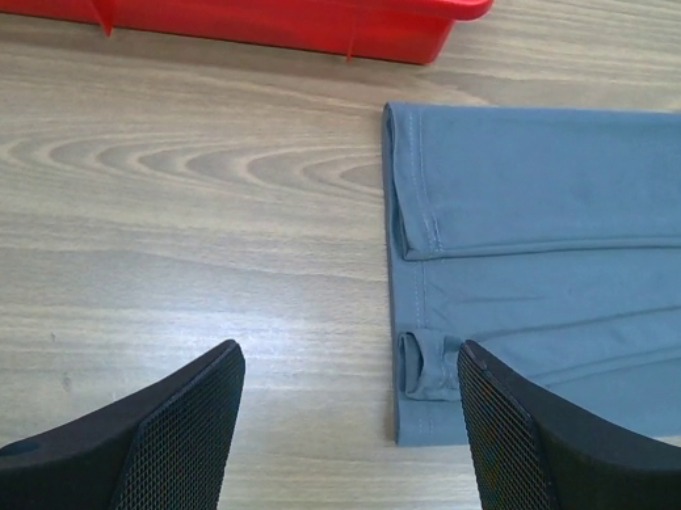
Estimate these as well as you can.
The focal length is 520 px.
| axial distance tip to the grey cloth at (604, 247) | 15 cm. |
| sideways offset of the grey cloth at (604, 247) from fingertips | 16 cm to the right. |
